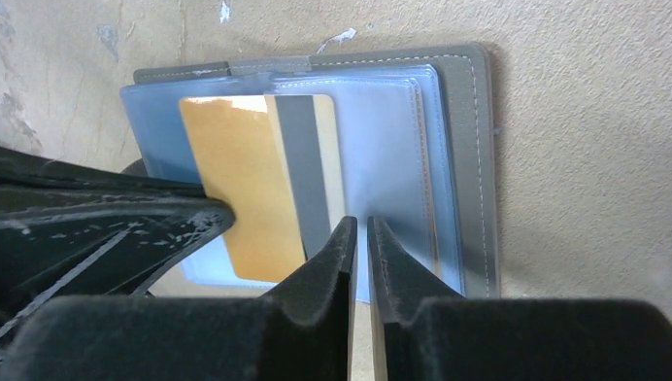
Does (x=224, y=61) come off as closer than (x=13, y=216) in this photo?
No

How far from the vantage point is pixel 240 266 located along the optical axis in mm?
187

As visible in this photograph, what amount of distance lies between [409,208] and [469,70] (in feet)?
0.16

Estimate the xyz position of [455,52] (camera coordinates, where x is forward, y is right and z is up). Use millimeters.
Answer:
(114, 33, 38)

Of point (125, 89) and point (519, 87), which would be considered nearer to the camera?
point (519, 87)

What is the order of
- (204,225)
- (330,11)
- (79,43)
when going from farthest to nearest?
(79,43), (204,225), (330,11)

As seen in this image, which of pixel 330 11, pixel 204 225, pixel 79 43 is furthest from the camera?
pixel 79 43

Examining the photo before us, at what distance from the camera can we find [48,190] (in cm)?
13.9

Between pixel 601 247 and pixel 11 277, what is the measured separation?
0.18 meters

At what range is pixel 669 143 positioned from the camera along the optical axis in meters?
0.10

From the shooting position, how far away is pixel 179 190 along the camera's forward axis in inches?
6.40

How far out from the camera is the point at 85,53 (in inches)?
8.94

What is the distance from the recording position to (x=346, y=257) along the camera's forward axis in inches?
4.18

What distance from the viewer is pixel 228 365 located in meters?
0.03

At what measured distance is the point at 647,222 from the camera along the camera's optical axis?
0.346 feet

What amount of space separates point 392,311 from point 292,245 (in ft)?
0.35

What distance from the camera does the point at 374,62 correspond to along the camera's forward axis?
13.0cm

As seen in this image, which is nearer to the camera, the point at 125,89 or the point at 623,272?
the point at 623,272

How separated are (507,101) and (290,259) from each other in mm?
105

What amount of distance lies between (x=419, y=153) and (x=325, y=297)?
65mm

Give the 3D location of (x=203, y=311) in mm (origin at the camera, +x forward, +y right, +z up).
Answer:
(34, -10, -10)

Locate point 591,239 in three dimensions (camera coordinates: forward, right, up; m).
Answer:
(0.116, 0.074, -0.014)

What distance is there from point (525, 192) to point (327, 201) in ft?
0.22
